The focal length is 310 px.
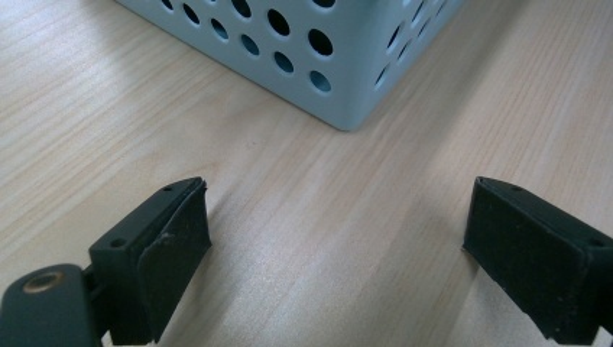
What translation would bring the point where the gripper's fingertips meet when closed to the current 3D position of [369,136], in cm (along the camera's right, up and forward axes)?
(1.4, 2.1, 0.5)

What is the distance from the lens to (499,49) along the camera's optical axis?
0.468 feet

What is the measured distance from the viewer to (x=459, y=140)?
11.8 centimetres

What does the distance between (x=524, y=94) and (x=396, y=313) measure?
105 millimetres

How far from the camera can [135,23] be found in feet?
0.476

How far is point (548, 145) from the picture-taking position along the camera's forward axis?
11.8cm

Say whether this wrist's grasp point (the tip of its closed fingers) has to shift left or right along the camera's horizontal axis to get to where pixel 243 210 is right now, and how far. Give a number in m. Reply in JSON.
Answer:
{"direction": "left", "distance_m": 0.030}

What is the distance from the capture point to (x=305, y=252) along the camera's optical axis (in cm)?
9.8

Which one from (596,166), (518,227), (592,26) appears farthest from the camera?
(592,26)

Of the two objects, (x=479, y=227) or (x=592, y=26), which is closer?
(x=479, y=227)

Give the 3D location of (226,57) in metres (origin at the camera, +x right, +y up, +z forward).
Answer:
(-0.033, 0.048, 0.128)

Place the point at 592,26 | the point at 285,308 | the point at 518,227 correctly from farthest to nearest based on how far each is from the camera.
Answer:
the point at 592,26
the point at 285,308
the point at 518,227

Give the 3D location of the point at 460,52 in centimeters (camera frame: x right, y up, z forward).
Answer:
(7.0, 5.5, 14.1)

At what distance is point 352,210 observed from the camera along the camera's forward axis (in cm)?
10.5

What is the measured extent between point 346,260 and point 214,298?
0.133ft

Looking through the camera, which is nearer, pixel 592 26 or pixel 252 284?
pixel 252 284

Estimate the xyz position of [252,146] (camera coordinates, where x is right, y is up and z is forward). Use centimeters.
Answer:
(-2.0, 1.0, 11.6)

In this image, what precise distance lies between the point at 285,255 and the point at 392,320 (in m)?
0.036

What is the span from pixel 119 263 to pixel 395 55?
101 mm

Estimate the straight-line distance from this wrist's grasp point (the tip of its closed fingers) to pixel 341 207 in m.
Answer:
0.009

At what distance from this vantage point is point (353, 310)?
91 mm

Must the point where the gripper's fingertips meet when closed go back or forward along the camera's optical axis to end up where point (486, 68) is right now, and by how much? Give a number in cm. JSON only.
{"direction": "forward", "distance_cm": 2.3}

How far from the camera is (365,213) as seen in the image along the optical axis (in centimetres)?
10.4

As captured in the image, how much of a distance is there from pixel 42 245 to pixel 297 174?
3.10 inches

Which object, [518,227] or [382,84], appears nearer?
[518,227]

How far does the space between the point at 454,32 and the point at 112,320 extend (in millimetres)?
168

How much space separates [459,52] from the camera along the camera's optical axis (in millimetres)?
141
